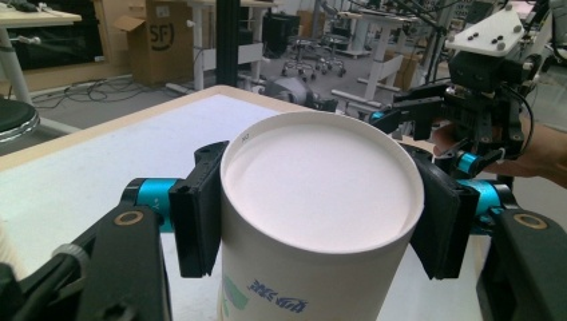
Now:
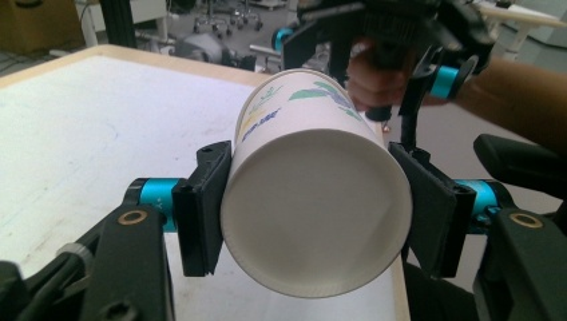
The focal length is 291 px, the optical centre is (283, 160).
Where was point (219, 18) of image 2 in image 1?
[306, 63]
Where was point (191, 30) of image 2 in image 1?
[280, 72]
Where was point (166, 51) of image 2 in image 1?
[256, 90]
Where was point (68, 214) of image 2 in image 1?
hidden
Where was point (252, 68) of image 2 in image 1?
[332, 112]
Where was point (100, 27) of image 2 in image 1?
[209, 67]
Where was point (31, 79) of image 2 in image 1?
[175, 110]
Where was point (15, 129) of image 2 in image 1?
[166, 146]
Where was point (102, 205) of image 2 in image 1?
hidden
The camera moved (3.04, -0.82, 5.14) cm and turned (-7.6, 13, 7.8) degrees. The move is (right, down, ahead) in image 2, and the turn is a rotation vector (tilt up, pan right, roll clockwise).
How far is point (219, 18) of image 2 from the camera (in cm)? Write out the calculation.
Same point in image 1: (306, 63)
Lens distortion: small
Corrected for the turn = (306, 63) rotated by (7.6, -13, -7.8) degrees = (222, 18)
Shift in x = 222 - 219 = 3 px, too small to triangulate
Depth by eye ≈ 343.1 cm
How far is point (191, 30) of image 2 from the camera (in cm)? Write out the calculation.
Same point in image 1: (280, 72)
Lens distortion: small
Corrected for the turn = (280, 72) rotated by (7.6, -13, -7.8) degrees = (195, 30)
Shift in x = 195 - 191 = 4 px, too small to triangulate
Depth by eye ≈ 302.7 cm
